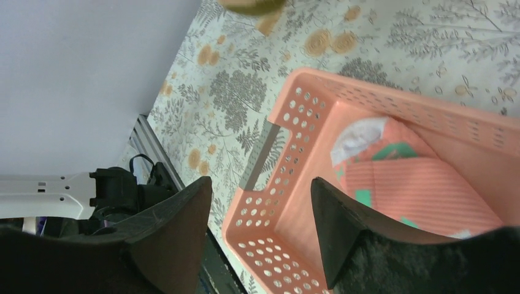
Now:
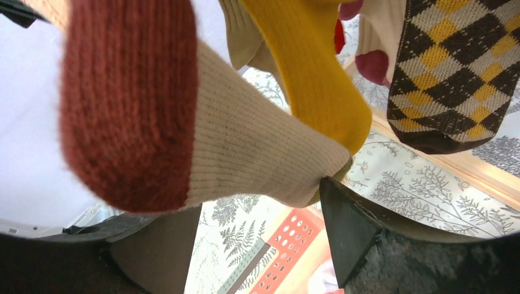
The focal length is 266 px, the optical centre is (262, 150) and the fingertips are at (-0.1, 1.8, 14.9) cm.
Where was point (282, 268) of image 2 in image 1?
[301, 150]
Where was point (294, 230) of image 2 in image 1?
[302, 105]
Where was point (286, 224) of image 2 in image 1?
[290, 99]
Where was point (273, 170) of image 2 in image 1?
out of view
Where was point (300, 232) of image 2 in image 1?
[311, 106]
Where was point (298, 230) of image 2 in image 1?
[307, 104]
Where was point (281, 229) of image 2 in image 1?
[287, 107]
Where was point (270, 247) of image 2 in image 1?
[280, 128]
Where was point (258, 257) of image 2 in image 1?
[270, 141]
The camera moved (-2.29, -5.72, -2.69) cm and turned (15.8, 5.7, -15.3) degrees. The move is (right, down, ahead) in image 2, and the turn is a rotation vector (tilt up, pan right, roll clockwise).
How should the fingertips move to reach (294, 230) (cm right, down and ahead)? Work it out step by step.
Match in image 1: (302, 105)
Lens distortion: small
With the camera's turn undone = (302, 105) rotated by (-15.8, -5.7, 15.3) degrees = (276, 187)
Disparity in y = 187 - 230 = -43 px
Pixels from centre = 187 - 150 = 37 px
Depth = (focal length * move down - pixels from centre * move ahead) / disparity = (266 * (-5.72) - 37 * (-2.69)) / (-43) = (-1521.52 - (-99.53)) / (-43) = -1421.99 / (-43) = 33.1 cm
Right of the camera = (x - centre x) * depth / focal length = (294 - 262) * 33.1 / 266 = 4.0 cm
Down from the camera = (y - centre y) * depth / focal length = (230 - 150) * 33.1 / 266 = 10.0 cm
From the fingertips = (right, down, depth) - fingertips = (4.0, 10.0, 33.1) - (-0.1, 1.8, 14.9) = (4.1, 8.2, 18.2) cm
Would closing now pinch that exact spot? no
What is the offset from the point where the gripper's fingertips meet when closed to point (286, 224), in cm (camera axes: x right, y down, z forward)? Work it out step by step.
Match in image 1: (290, 99)
Lens distortion: small
With the camera's turn undone = (290, 99) rotated by (-15.8, -5.7, 15.3) degrees = (266, 178)
Disparity in y = 178 - 224 = -46 px
Pixels from centre = 178 - 150 = 28 px
Depth = (focal length * move down - pixels from centre * move ahead) / disparity = (266 * (-5.72) - 28 * (-2.69)) / (-46) = (-1521.52 - (-75.32)) / (-46) = -1446.2 / (-46) = 31.4 cm
Right of the camera = (x - centre x) * depth / focal length = (286 - 262) * 31.4 / 266 = 2.8 cm
Down from the camera = (y - centre y) * depth / focal length = (224 - 150) * 31.4 / 266 = 8.7 cm
From the fingertips = (right, down, depth) - fingertips = (2.8, 8.7, 31.4) - (-0.1, 1.8, 14.9) = (2.9, 6.9, 16.5) cm
Would closing now pinch that exact spot? no
